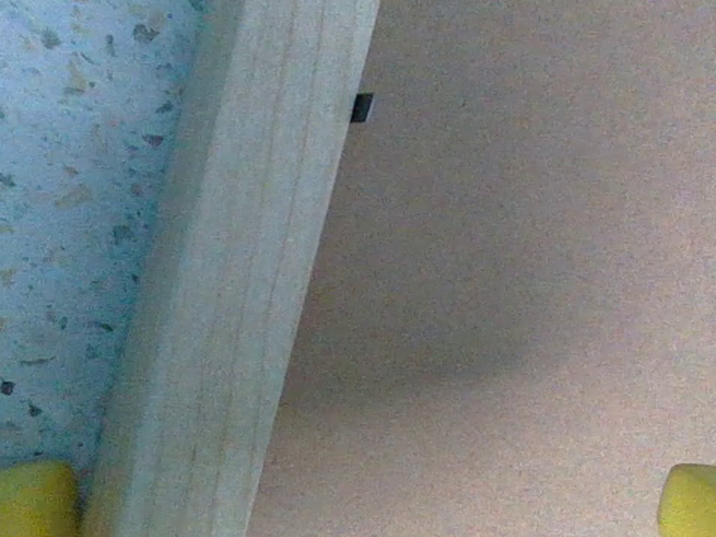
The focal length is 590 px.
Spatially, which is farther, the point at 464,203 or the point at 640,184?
the point at 640,184

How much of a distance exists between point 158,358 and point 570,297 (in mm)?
100

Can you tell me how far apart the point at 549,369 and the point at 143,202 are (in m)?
0.099

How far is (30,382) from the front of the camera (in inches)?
3.47

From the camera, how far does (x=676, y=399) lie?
16.5 centimetres

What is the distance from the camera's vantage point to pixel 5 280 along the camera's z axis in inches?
3.35

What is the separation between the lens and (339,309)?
113 mm

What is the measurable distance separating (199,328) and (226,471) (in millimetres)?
22

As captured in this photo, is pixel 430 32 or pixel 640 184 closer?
pixel 430 32

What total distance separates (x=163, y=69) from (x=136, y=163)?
0.015 metres

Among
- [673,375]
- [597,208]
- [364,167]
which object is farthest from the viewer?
[673,375]

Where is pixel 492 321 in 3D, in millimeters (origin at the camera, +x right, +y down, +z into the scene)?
(30, 12, 130)

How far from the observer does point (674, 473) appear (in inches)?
3.50

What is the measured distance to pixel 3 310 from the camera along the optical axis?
0.280 feet

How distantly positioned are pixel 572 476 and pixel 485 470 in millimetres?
30

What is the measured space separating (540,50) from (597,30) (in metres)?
0.018

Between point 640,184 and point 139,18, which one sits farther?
point 640,184

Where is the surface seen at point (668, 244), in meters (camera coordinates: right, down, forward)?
(0.083, -0.006, 0.155)

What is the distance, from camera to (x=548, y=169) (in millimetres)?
132

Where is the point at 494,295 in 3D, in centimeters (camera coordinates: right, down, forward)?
(3.0, 0.6, 13.0)

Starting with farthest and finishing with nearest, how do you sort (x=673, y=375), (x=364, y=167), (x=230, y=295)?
(x=673, y=375), (x=364, y=167), (x=230, y=295)

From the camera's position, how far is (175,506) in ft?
0.270

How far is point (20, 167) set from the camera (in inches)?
3.31
